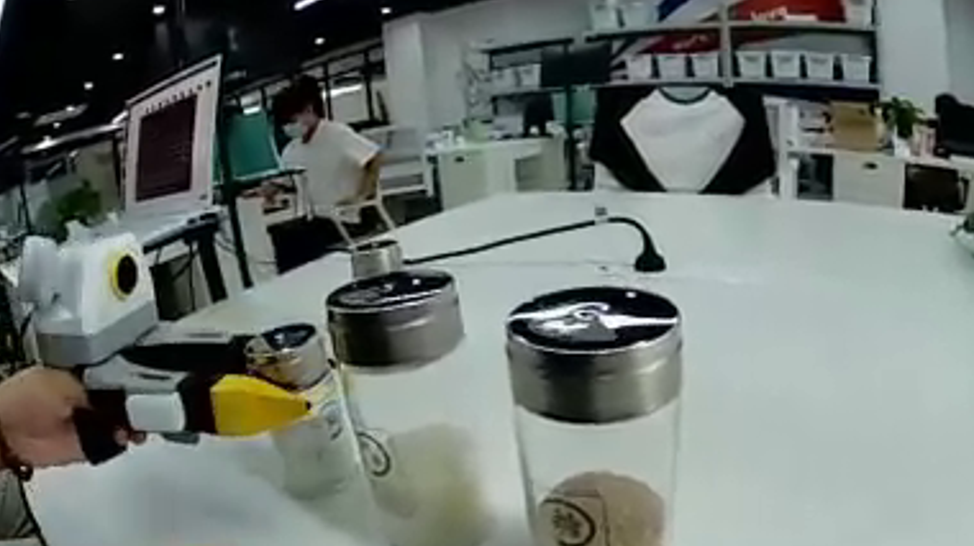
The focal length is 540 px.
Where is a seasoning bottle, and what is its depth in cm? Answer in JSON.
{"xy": [595, 367], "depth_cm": 14.1}
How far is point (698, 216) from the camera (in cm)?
89.6
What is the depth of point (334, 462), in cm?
27.2
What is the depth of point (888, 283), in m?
0.523
